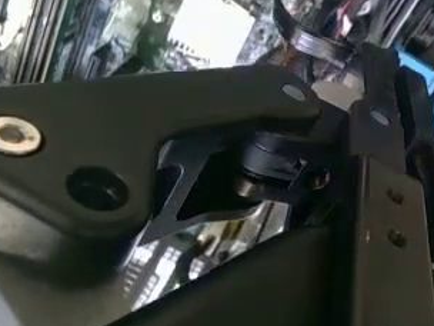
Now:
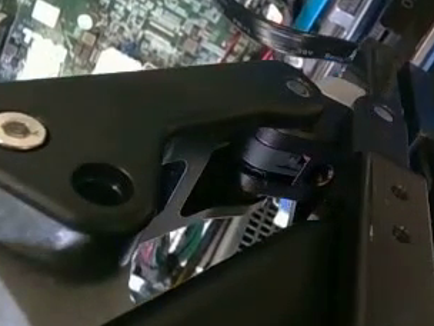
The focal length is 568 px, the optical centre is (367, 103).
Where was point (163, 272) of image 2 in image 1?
hidden
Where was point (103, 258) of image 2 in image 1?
on the gripper
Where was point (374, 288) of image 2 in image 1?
on the gripper
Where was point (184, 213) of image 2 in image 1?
on the gripper
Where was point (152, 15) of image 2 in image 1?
out of view
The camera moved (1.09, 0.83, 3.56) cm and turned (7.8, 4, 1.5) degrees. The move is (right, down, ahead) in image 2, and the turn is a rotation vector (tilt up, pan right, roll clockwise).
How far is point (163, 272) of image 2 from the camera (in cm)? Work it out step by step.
Match in image 1: hidden, so can't triangulate
Depth by eye ≈ 29.7 cm
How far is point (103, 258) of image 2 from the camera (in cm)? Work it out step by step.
Match in image 1: it moves with the camera, so can't triangulate
Depth by eye ≈ 6.9 cm
